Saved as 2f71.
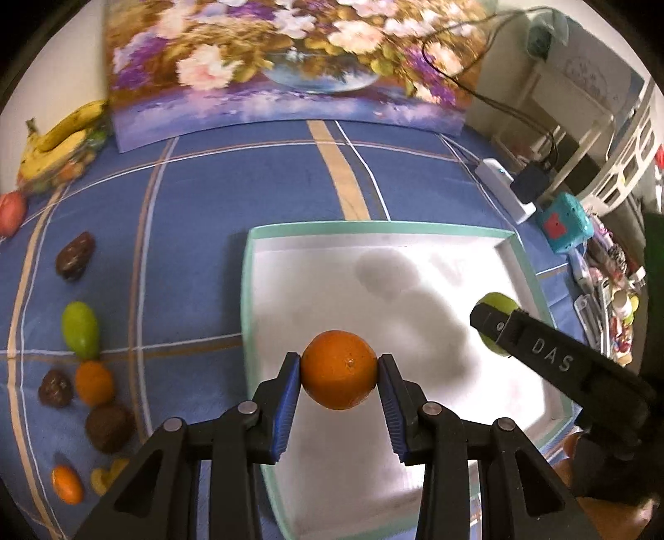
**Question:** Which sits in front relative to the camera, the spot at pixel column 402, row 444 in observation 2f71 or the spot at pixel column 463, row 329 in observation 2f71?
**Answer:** spot at pixel column 402, row 444 in observation 2f71

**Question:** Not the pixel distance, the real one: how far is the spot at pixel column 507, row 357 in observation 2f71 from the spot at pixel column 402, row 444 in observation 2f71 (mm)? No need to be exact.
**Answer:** 199

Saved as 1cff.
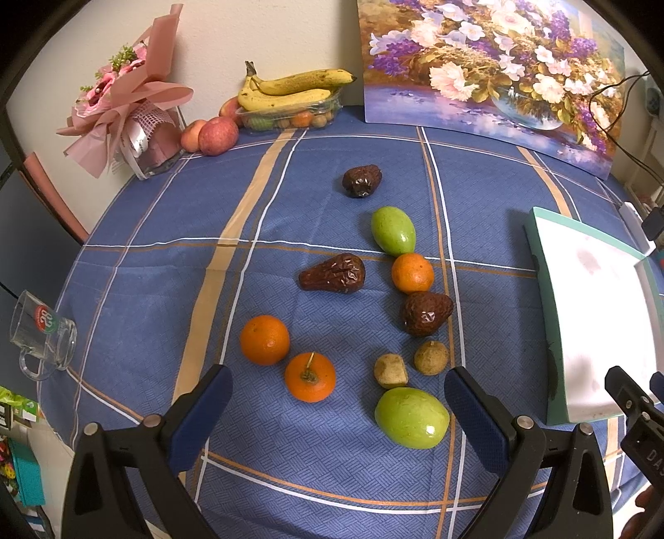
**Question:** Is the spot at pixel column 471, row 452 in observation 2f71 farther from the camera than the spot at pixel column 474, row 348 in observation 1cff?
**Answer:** no

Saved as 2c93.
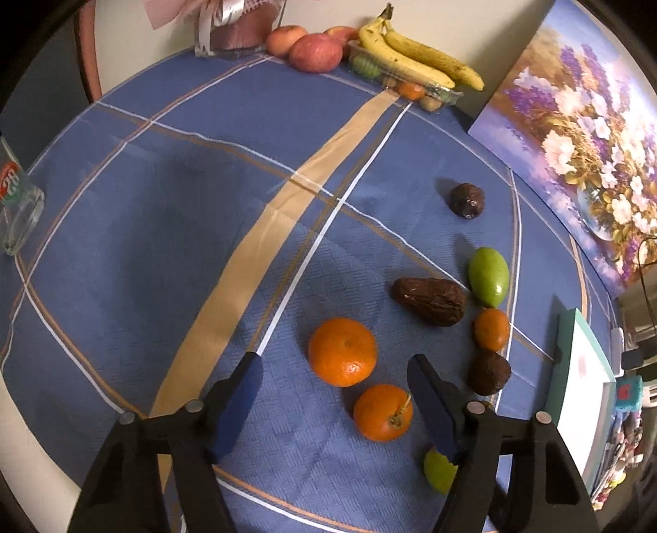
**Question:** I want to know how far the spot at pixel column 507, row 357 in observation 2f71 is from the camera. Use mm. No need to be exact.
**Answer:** 200

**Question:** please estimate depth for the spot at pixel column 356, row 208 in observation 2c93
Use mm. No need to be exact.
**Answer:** 189

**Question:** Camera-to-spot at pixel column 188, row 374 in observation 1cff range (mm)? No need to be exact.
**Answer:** 189

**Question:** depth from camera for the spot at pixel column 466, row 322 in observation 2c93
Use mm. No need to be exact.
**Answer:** 183

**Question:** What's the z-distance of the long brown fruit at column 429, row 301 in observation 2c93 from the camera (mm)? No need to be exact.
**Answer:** 156

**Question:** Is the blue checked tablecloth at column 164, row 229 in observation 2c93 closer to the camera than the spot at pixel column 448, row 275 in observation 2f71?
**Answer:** yes

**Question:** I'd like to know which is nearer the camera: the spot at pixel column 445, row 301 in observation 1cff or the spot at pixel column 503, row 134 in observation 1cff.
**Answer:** spot at pixel column 445, row 301 in observation 1cff

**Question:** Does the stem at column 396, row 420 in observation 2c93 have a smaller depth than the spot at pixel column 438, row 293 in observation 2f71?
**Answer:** yes

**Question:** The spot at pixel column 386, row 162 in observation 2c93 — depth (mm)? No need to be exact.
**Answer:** 217

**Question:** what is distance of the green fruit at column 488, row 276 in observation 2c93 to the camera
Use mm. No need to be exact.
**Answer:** 173

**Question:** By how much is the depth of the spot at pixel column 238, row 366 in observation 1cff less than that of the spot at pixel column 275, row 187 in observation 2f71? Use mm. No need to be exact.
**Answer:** 38

